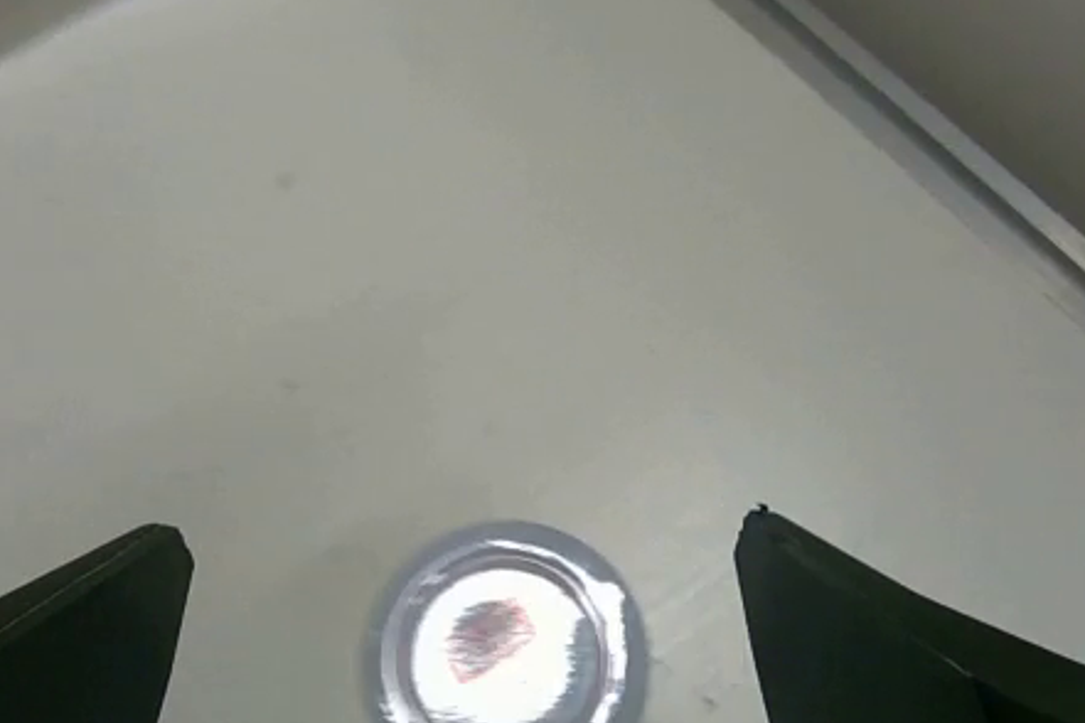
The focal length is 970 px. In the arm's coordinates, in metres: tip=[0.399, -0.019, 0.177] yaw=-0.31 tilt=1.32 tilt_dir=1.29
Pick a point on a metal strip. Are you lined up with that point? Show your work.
Metal strip: pixel (980, 163)
Where the gripper would land if lowered straight down: (509, 635)
Offset right in the image ≈ 0.170 m
Offset up in the image ≈ 0.192 m
Image right, in the arm's axes = (cos(yaw), sin(yaw)) = (cos(-0.31), sin(-0.31)) = (0.952, -0.305)
Image up, in the arm's axes = (-sin(yaw), cos(yaw)) = (0.305, 0.952)
Move = offset right * image right + offset up * image up = 0.170 * (0.952, -0.305) + 0.192 * (0.305, 0.952) = (0.220, 0.131) m
New position = tip + move = (0.399, -0.019) + (0.220, 0.131) = (0.619, 0.112) m
Distance to move = sqrt(0.220^2 + 0.131^2) = 0.256 m
Lined up (within 0.02 m)? 0.256 >= 0.02, so no
